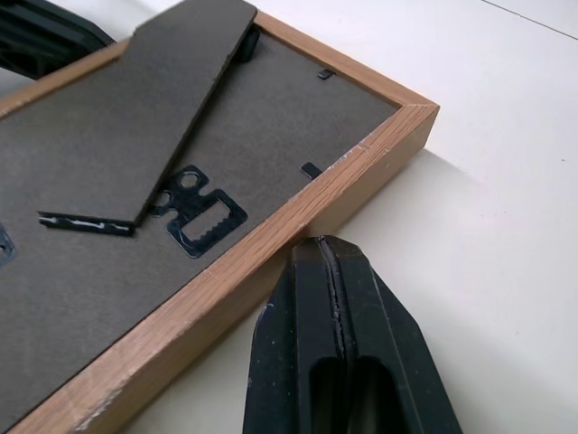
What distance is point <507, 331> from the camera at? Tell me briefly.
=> In camera coordinates, point <507, 331> has a depth of 11 cm.
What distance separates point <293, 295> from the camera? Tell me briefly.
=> The camera sees point <293, 295> at a depth of 7 cm.
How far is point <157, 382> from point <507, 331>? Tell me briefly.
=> The distance of point <157, 382> from point <507, 331> is about 10 cm.
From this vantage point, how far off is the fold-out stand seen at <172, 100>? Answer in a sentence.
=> In this image, the depth of the fold-out stand seen at <172, 100> is roughly 13 cm.
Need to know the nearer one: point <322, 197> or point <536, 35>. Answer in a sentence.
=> Looking at point <322, 197> and point <536, 35>, what sits nearer the lens is point <322, 197>.
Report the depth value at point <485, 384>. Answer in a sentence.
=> The distance from the camera to point <485, 384> comes out to 10 cm.
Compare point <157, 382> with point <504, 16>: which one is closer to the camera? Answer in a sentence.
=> Looking at point <157, 382> and point <504, 16>, the camera sits closer to point <157, 382>.
